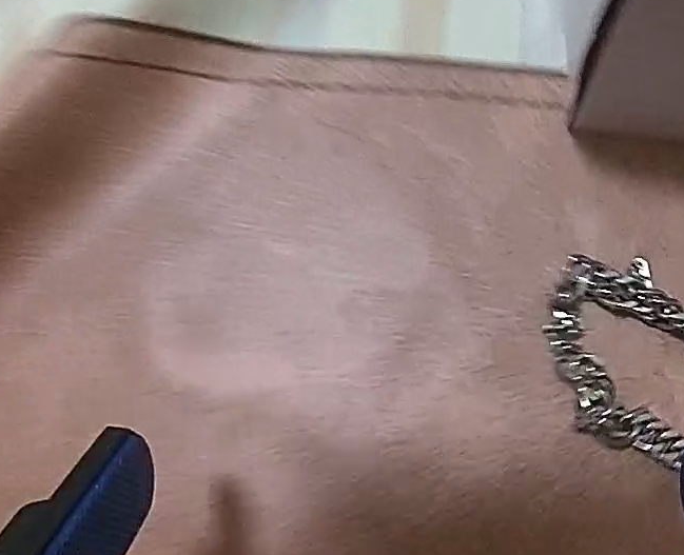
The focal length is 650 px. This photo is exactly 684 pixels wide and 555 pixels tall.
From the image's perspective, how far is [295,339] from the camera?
0.528ft

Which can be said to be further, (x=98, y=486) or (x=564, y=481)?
(x=564, y=481)

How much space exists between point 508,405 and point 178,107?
0.397 feet

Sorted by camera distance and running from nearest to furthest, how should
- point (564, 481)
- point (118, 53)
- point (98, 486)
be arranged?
point (98, 486) < point (564, 481) < point (118, 53)

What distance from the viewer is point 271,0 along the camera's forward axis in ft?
0.59

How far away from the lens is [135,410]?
0.16m

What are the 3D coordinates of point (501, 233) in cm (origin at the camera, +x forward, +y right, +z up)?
(16.2, 4.1, 1.1)

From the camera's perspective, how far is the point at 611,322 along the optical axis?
0.15 m

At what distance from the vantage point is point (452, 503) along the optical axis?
14.7 centimetres

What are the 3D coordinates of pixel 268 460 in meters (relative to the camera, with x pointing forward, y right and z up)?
(0.154, -0.019, -0.045)

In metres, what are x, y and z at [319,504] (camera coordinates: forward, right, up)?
(0.151, -0.006, -0.055)

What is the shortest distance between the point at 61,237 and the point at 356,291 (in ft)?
0.28

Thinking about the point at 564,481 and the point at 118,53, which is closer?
the point at 564,481

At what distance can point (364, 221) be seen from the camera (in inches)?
6.56

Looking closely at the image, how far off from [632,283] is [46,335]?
0.521ft

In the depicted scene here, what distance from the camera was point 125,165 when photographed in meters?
0.17

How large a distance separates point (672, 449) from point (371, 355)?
0.263 ft

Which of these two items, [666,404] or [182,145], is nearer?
[666,404]

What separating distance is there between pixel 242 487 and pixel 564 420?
0.08 meters

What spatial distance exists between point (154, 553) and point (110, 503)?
0.209ft

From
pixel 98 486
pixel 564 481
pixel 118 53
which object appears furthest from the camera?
pixel 118 53

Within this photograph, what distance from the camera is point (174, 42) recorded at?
6.83 inches

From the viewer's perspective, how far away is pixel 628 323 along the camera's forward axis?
152 mm
